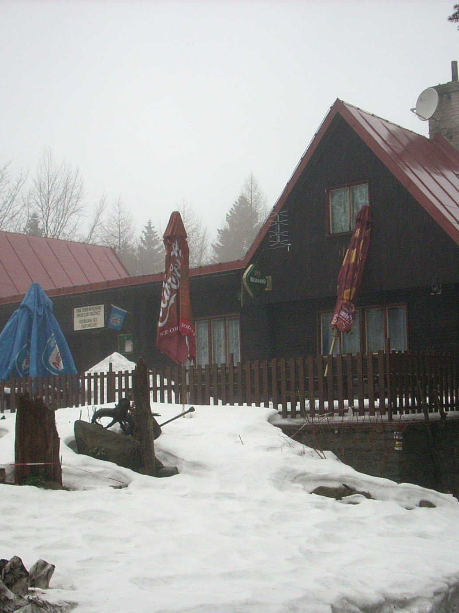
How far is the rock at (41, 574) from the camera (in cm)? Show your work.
Opposite edges: (44, 560), (34, 587)
Actual size ≈ 19.1 cm
Apparent size = √((44 - 34)² + (587 - 560)²) = 29 px
Focal length ≈ 810 px
Distance = focal length · actual size / apparent size = 810 · 19.1 / 29 = 533.5 cm
